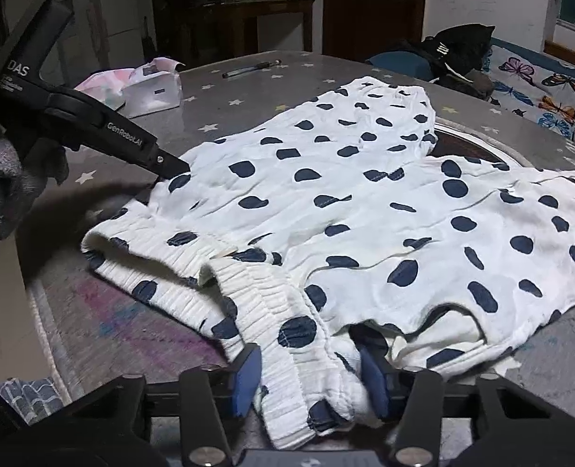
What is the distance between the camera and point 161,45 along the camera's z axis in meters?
4.016

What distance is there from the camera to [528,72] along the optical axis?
4.686 feet

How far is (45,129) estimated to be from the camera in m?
0.190

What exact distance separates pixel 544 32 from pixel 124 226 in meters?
2.379

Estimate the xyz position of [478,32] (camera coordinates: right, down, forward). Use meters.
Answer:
(1.061, -1.196, 1.575)

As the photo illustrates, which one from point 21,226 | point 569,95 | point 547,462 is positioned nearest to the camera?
point 547,462

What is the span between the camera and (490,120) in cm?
47.8

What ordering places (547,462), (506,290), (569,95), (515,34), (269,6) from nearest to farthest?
(547,462), (506,290), (569,95), (515,34), (269,6)

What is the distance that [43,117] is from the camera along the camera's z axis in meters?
0.180

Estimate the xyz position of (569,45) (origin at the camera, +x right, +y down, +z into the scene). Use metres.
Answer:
(1.911, -1.402, 1.607)

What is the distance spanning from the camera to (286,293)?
16.0cm

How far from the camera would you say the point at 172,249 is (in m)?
0.190

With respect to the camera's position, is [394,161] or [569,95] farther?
[569,95]

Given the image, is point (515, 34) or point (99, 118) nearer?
point (99, 118)

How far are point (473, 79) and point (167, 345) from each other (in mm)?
1786

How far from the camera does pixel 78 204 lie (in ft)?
1.013

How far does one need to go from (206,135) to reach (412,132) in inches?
9.45

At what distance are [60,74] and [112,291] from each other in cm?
491.6

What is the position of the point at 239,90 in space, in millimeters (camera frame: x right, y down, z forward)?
(-83, -242, 560)

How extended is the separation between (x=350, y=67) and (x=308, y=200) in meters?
0.569

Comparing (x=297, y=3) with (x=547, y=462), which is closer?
(x=547, y=462)

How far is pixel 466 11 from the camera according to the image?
5.533 ft

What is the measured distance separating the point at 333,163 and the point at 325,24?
286.4cm
